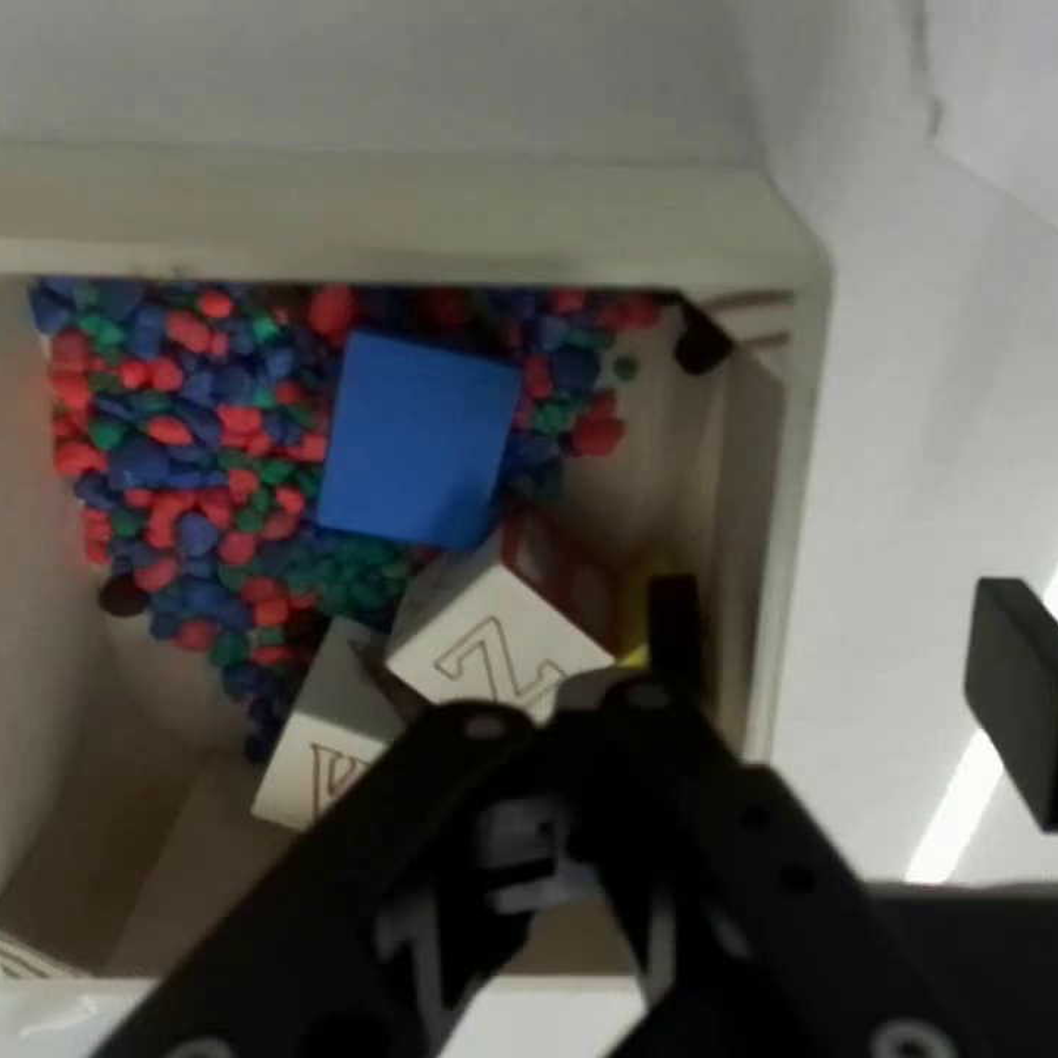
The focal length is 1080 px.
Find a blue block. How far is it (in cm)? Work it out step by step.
Position in the image: (423, 394)
Edge pixels: (332, 426), (501, 457)
Apparent size = sqrt((501 - 332)**2 + (457 - 426)**2) = 172 px
True size ~ 2.9 cm
Distance = focal length * true size / apparent size = 1080 * 2.9 / 172 = 18.2 cm
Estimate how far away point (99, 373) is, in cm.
19.0
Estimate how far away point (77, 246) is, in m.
0.125
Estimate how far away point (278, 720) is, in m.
0.224
